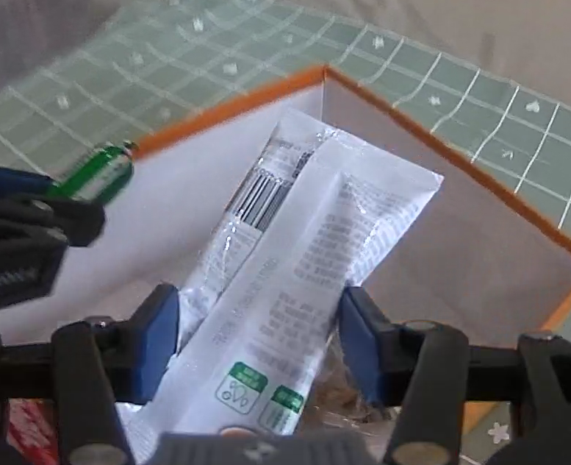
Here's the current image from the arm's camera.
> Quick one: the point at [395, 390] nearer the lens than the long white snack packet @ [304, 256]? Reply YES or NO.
YES.
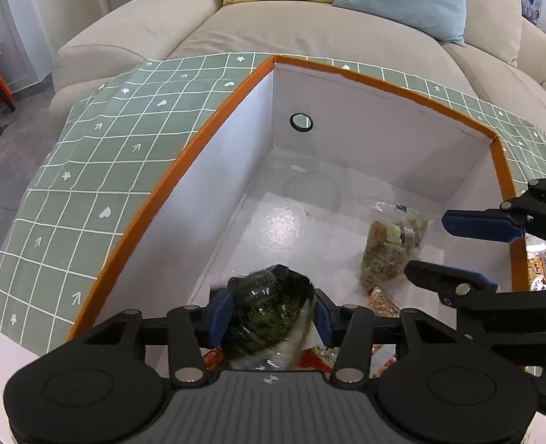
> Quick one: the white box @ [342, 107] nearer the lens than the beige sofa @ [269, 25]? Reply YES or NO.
YES.
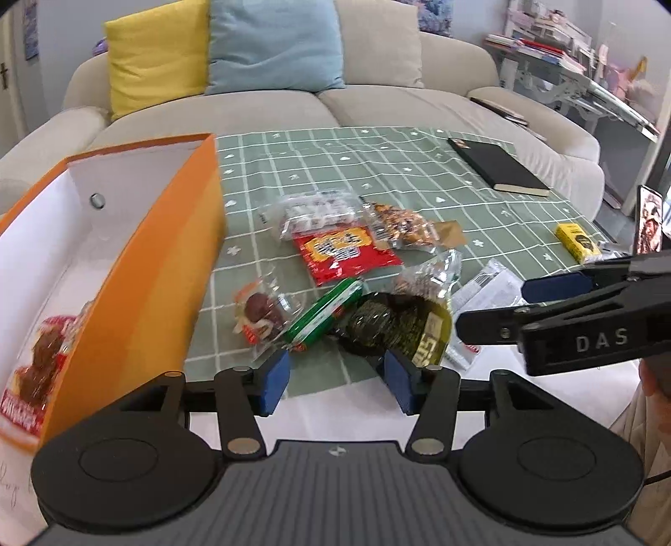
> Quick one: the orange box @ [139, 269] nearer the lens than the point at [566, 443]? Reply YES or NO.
NO.
